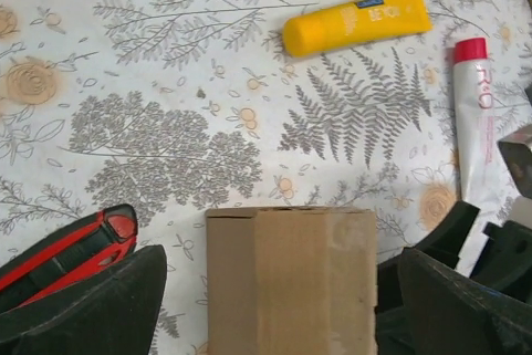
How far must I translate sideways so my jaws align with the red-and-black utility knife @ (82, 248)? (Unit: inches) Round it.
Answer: left: 5 in
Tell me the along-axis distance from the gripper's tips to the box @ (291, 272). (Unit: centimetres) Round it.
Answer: roughly 3 cm
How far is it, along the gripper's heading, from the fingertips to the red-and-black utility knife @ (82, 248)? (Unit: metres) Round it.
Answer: roughly 0.07 m
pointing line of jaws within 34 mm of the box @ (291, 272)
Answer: no
